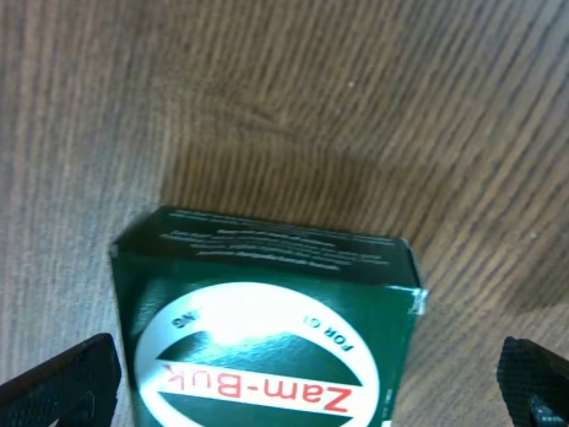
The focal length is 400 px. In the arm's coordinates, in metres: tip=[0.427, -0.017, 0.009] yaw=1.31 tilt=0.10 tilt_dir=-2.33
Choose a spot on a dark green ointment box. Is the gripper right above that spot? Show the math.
Dark green ointment box: pixel (269, 308)
Where the gripper would land: (318, 354)
Error right in the image ≈ -0.010 m
Error up in the image ≈ 0.017 m
Image right, in the arm's axes = (cos(yaw), sin(yaw)) = (cos(1.31), sin(1.31)) = (0.258, 0.966)
Image up, in the arm's axes = (-sin(yaw), cos(yaw)) = (-0.966, 0.258)
Move = error right × image right + error up × image up = -0.010 × (0.258, 0.966) + 0.017 × (-0.966, 0.258) = (-0.019, -0.005) m
New position = tip + move = (0.427, -0.017) + (-0.019, -0.005) = (0.408, -0.022) m
Length of the move = √((-0.019)² + (-0.005)²) = 0.01965 m
Lined up (within 0.02 m)? 0.01965 < 0.02, so yes
